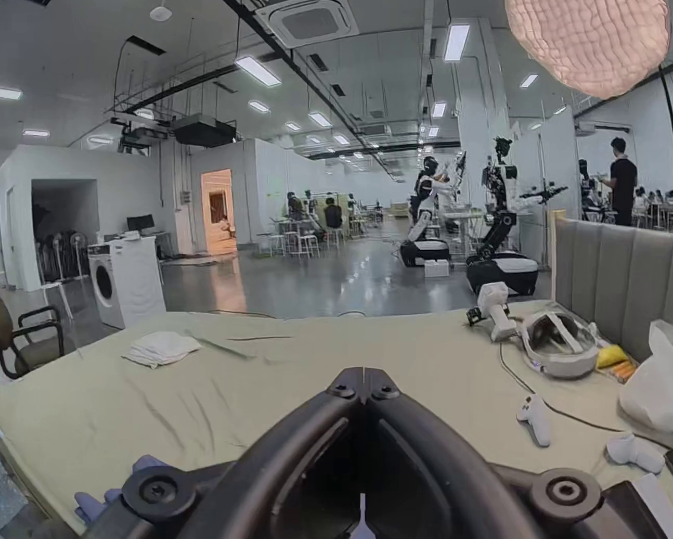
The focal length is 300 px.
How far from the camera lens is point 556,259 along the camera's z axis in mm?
993

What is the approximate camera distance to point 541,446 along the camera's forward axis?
15.93 inches

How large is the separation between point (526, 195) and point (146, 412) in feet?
10.012

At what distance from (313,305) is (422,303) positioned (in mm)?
1095

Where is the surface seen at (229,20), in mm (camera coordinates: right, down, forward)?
(-2385, -5019, 4378)

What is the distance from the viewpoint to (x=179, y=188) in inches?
291.61

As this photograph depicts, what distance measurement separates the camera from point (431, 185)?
396.1cm

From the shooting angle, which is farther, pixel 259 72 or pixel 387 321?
pixel 259 72

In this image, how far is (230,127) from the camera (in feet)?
23.039

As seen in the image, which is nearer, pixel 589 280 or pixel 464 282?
pixel 589 280

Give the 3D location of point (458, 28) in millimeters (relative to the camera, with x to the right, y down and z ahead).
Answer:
(1624, -3323, 2910)

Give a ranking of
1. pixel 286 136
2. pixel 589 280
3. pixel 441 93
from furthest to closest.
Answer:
1. pixel 286 136
2. pixel 441 93
3. pixel 589 280

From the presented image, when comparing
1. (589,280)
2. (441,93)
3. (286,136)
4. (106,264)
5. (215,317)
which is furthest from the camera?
(286,136)

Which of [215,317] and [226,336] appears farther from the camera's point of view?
[215,317]

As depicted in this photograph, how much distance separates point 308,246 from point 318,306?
3.543 metres

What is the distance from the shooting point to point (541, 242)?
315.3 centimetres

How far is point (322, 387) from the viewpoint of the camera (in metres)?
0.745

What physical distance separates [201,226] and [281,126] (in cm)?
360.3

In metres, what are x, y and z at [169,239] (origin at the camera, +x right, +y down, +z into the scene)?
(-4.744, -0.747, 7.557)

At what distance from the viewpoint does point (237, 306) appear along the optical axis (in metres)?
3.170

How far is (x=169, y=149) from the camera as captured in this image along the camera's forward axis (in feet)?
23.267

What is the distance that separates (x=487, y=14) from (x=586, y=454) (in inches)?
302.89

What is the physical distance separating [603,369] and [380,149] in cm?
776.4
